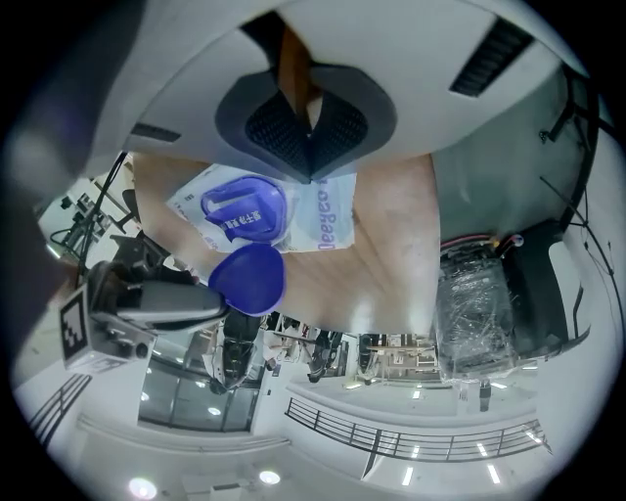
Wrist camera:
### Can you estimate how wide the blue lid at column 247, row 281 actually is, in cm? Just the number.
7.3

